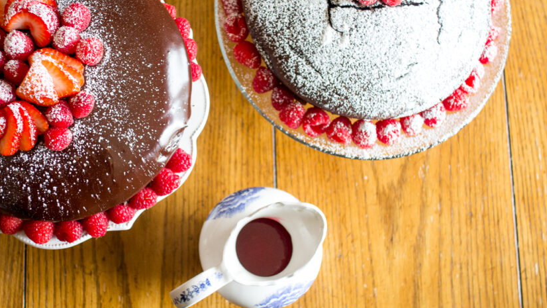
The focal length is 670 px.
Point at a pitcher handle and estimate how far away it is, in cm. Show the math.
Pixel: (199, 287)
Opposite edges: (173, 303), (225, 273)
Apparent span = √((225 − 173)² + (303 − 273)²) = 60 px
Physical span ≈ 4.6 cm
Distance from the camera = focal length × physical span ÷ apparent span = 670 × 4.6 ÷ 60 = 51.4 cm
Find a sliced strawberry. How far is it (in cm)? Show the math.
Pixel: (11, 130)
Opposite edges: (6, 155), (16, 102)
Apparent span = √((16 − 6)² + (155 − 102)²) = 54 px
Physical span ≈ 3.9 cm
Distance from the camera = focal length × physical span ÷ apparent span = 670 × 3.9 ÷ 54 = 48.4 cm
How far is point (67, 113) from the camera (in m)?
0.48
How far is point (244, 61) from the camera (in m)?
0.59
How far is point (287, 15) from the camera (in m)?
0.55
